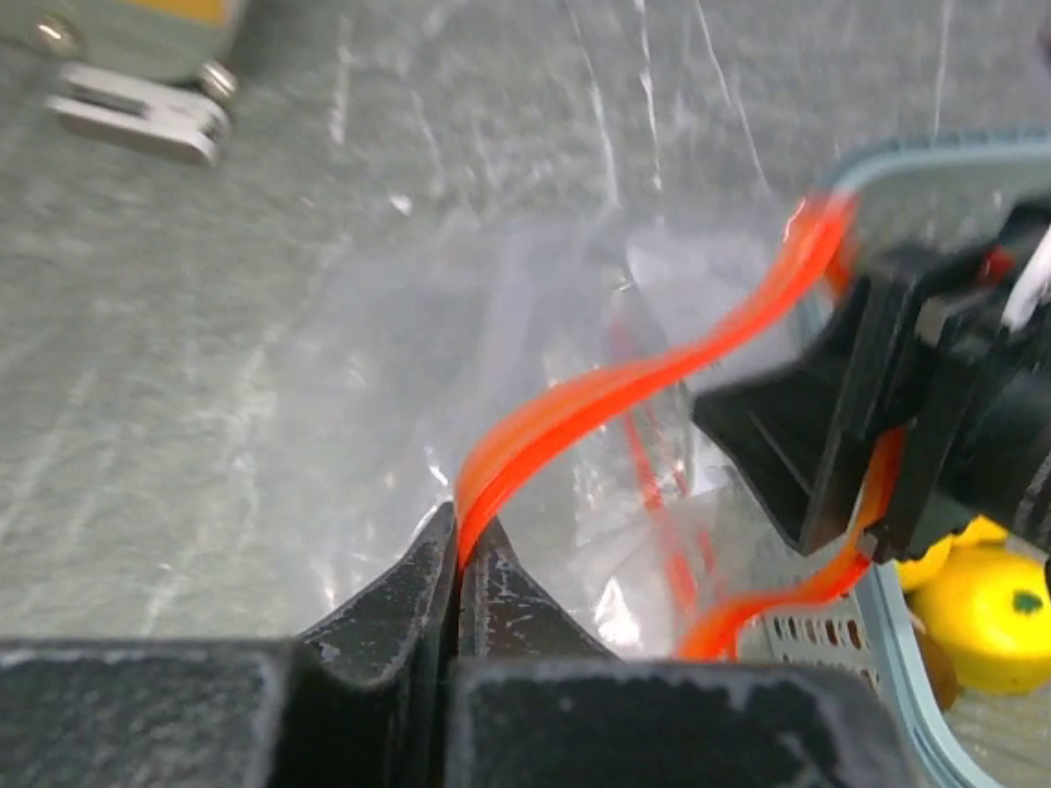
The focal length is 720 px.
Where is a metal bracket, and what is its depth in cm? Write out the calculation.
Pixel: (178, 125)
Edge pixels: (58, 95), (227, 135)
Size in pixels = sqrt((227 - 58)**2 + (135 - 95)**2) = 174 px
Actual size ~ 11.1 cm
Depth = focal length * actual size / size in pixels = 720 * 11.1 / 174 = 45.9 cm
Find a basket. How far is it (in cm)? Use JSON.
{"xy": [1006, 759], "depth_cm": 43.1}
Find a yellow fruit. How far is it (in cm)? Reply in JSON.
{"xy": [985, 607], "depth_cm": 37.7}
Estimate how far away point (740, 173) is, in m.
0.515
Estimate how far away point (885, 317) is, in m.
0.179
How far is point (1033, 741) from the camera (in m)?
0.435
